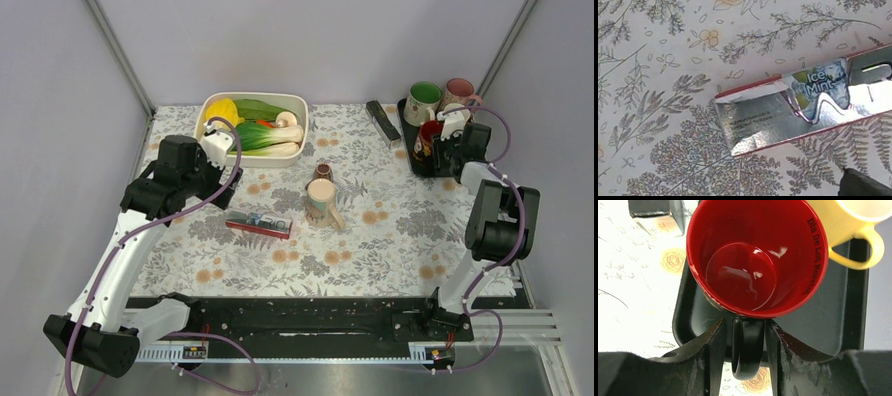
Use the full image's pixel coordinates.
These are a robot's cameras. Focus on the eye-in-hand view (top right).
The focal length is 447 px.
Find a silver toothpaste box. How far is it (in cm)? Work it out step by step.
Position in the image: (851, 88)
Edge pixels: (837, 58), (855, 120)
Size in the image = √((855 - 837)² + (120 - 58)²) = 65 px
Real size ≈ 4.7 cm
Depth = focal length × real size / size in the image = 447 × 4.7 / 65 = 32.3 cm
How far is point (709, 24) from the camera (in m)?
0.39
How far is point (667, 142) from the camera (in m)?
0.39
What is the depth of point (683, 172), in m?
0.39
